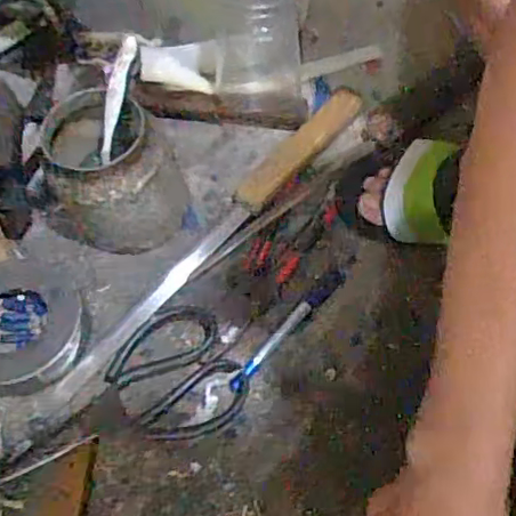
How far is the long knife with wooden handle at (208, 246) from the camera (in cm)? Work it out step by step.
Opposite edges: (54, 390), (356, 94)
Actual size ≈ 39.0 cm
Size in pixels = √((356 − 54)² + (390 − 94)²) = 423 px
Focal length ≈ 660 px
Distance from the camera = focal length × actual size ÷ size in pixels = 660 × 39.0 ÷ 423 = 60.9 cm
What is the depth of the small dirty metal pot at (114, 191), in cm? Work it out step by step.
Opposite edges: (101, 88), (102, 250)
Actual size ≈ 14.0 cm
Size in pixels = √((102 − 101)² + (250 − 88)²) = 162 px
Distance from the camera = focal length × actual size ÷ size in pixels = 660 × 14.0 ÷ 162 = 57.0 cm
